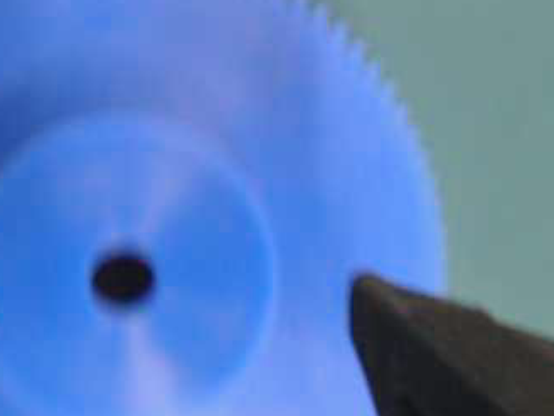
How far into the scene is point (x=288, y=74), counting from the camera?
[A] 0.204m
[B] 0.357m
[A]
How far apart are the small gear at (x=115, y=277) and point (x=442, y=206) in real space, point to point?
[A] 0.070m
[B] 0.034m
[A]
What distance separates the small gear at (x=115, y=277) from the camera?
[A] 0.064m
[B] 0.194m
[C] 0.111m
[D] 0.336m
[B]
What depth does the camera see point (x=457, y=288) at?
[A] 0.220m
[B] 0.128m
[A]
